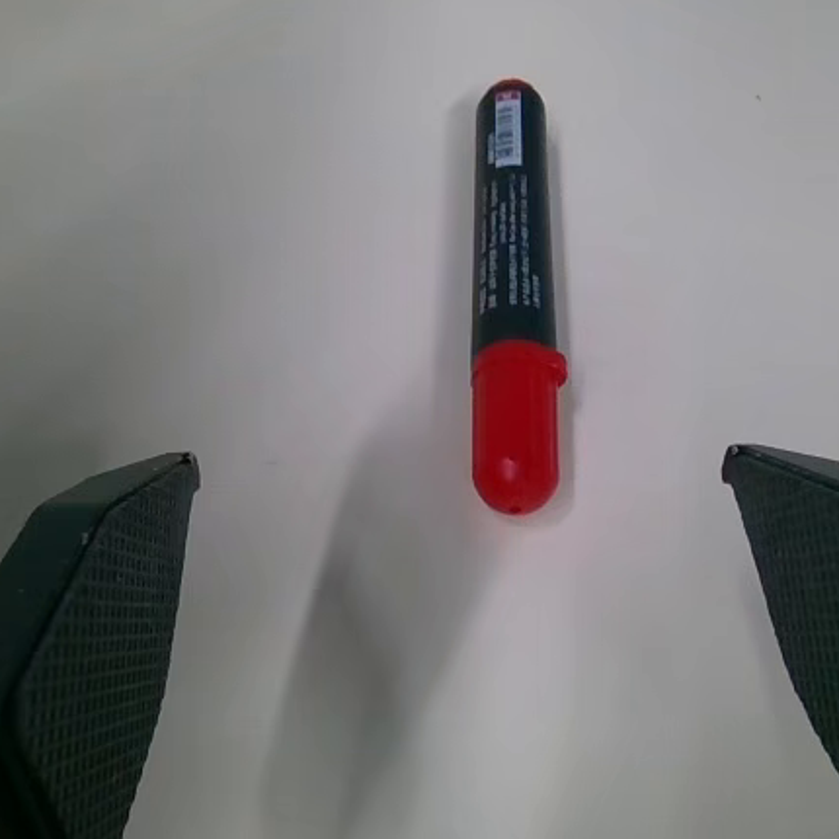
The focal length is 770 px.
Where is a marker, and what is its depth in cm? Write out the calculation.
Pixel: (516, 313)
Opposite edges: (473, 297), (555, 297)
Size in the image = 555 - 473 = 82 px
True size ≈ 1.6 cm
Distance = focal length × true size / size in the image = 770 × 1.6 / 82 = 15.0 cm
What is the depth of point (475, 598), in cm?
12.7
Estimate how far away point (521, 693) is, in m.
0.118
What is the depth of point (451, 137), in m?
0.194
